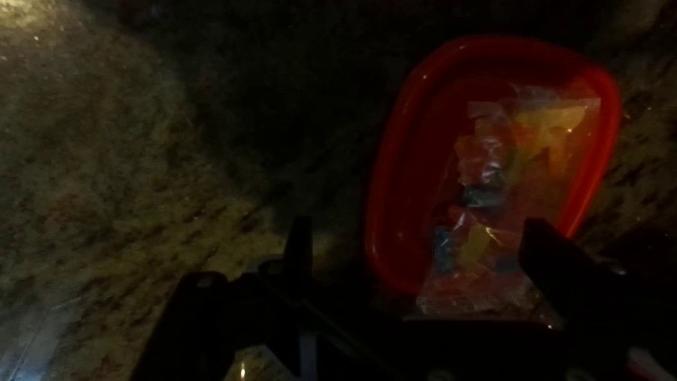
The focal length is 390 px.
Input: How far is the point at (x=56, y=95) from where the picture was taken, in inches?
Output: 6.0 in or so.
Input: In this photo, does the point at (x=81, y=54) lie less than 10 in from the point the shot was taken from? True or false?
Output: True
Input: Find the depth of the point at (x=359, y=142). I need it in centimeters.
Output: Estimated at 20.3 cm.
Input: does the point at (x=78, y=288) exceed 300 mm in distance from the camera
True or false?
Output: False
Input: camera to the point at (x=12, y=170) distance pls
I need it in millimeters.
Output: 159 mm, roughly.
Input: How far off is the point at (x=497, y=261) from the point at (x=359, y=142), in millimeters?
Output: Estimated: 108 mm.
